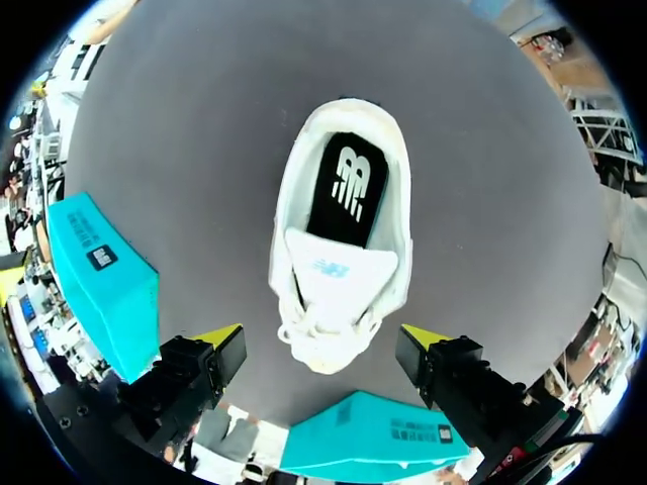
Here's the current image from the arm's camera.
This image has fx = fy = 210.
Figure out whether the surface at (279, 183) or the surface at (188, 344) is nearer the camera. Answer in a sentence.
Of the surface at (279, 183) and the surface at (188, 344), the one nearer the lens is the surface at (188, 344).

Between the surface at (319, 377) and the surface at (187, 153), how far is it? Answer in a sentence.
From the surface at (187, 153) to the surface at (319, 377) it is 39.7 centimeters.

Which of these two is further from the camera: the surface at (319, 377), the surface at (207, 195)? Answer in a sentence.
Measured from the camera, the farther of the surface at (319, 377) and the surface at (207, 195) is the surface at (319, 377).

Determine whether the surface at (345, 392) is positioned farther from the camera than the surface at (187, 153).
yes

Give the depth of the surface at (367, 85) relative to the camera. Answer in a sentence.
The estimated depth of the surface at (367, 85) from the camera is 17.2 centimeters.

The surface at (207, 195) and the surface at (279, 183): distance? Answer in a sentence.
The distance from the surface at (207, 195) to the surface at (279, 183) is 9.8 centimeters.

